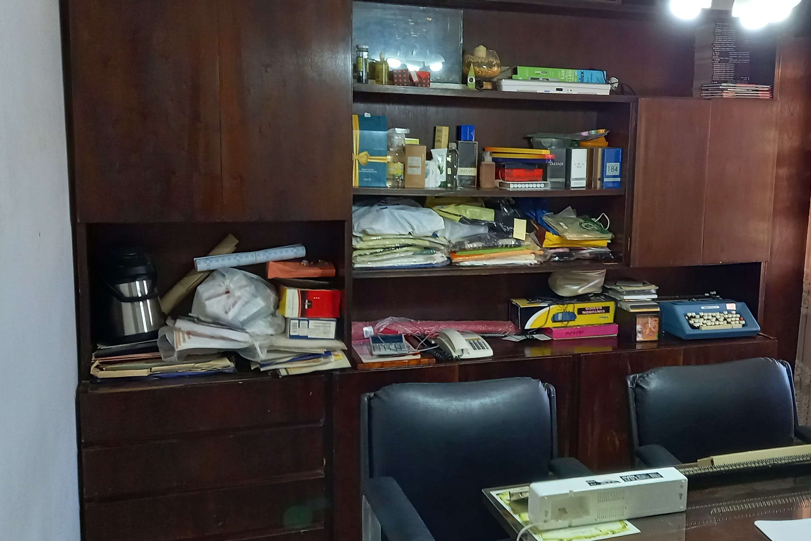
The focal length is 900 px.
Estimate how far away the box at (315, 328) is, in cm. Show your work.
Endpoints: (286, 328), (336, 329)
Physical span ≈ 17.1 cm
Span in pixels = √((336 − 286)² + (329 − 328)²) = 50 px
Depth = focal length × physical span ÷ span in pixels = 900 × 17.1 ÷ 50 = 307.8 cm
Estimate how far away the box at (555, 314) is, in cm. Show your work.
Endpoints: (509, 314), (615, 308)
Physical span ≈ 41.6 cm
Span in pixels = √((615 − 509)² + (314 − 308)²) = 106 px
Depth = focal length × physical span ÷ span in pixels = 900 × 41.6 ÷ 106 = 353.2 cm
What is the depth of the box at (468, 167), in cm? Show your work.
Endpoints: (467, 140), (466, 188)
Physical span ≈ 16.9 cm
Span in pixels = √((467 − 466)² + (188 − 140)²) = 48 px
Depth = focal length × physical span ÷ span in pixels = 900 × 16.9 ÷ 48 = 316.9 cm
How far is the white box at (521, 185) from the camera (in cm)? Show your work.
Endpoints: (497, 185), (550, 185)
Physical span ≈ 18.7 cm
Span in pixels = 550 − 497 = 53 px
Depth = focal length × physical span ÷ span in pixels = 900 × 18.7 ÷ 53 = 317.5 cm
